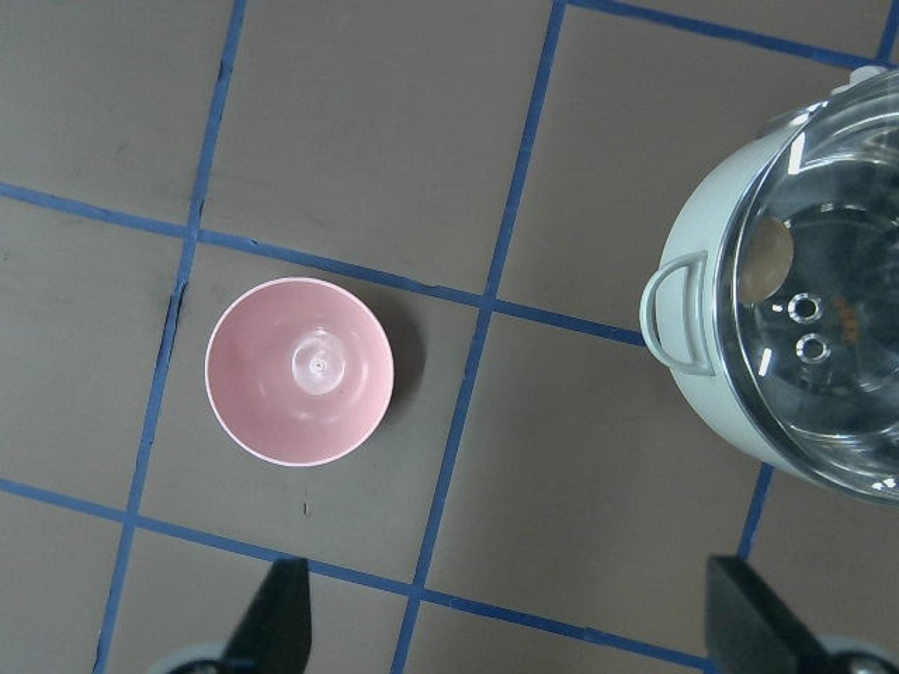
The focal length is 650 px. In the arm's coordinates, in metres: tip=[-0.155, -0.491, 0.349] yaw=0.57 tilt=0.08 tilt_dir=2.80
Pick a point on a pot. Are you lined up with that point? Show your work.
Pot: pixel (769, 305)
Where the gripper would land: (491, 393)
Offset right in the picture ≈ 0.191 m
Offset up in the picture ≈ 0.066 m
Picture right, in the arm's axes = (cos(yaw), sin(yaw)) = (cos(0.57), sin(0.57)) = (0.842, 0.540)
Picture up, in the arm's axes = (-sin(yaw), cos(yaw)) = (-0.540, 0.842)
Move = offset right × picture right + offset up × picture up = 0.191 × (0.842, 0.540) + 0.066 × (-0.540, 0.842) = (0.125, 0.159) m
New position = tip + move = (-0.155, -0.491) + (0.125, 0.159) = (-0.030, -0.332) m
Distance to move = √(0.125² + 0.159²) = 0.202 m
Lined up (within 0.02 m)? 0.202 ≥ 0.02, so no
